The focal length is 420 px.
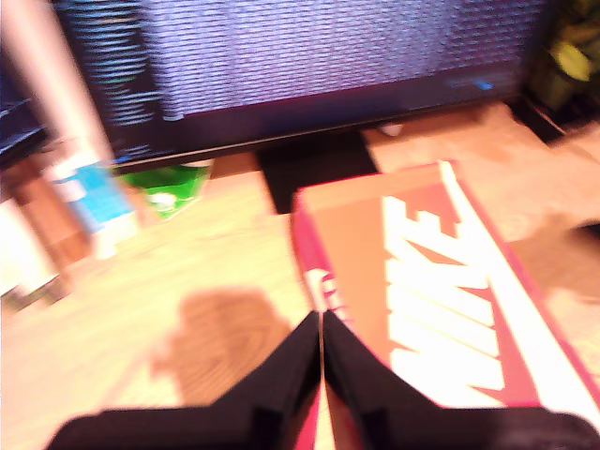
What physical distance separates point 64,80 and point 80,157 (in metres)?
0.111

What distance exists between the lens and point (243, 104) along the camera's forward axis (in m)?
0.468

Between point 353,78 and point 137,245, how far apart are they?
350 mm

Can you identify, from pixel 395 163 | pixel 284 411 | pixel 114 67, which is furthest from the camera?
pixel 395 163

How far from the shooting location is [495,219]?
645 millimetres

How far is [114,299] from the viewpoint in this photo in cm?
52.6

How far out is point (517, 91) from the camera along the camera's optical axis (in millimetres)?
601

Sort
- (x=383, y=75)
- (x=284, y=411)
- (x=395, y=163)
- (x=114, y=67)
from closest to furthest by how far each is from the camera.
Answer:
(x=284, y=411) < (x=114, y=67) < (x=383, y=75) < (x=395, y=163)

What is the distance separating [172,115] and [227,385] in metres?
0.306

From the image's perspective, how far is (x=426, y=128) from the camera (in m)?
0.731

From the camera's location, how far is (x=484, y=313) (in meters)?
0.442

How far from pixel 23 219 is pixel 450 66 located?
0.549m

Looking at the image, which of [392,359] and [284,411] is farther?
[392,359]

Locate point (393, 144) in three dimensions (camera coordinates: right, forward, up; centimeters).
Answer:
(13.7, 70.5, 14.8)

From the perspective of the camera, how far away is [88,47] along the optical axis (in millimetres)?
366

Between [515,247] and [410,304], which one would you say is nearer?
[410,304]

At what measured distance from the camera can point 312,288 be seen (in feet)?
1.775

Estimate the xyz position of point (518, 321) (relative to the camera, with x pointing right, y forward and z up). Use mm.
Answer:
(216, 442, -91)

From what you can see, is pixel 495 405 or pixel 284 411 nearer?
pixel 284 411

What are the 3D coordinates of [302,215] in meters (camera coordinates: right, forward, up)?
(-0.010, 0.509, 0.022)

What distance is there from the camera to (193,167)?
0.610 metres

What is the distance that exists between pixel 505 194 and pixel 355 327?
397mm
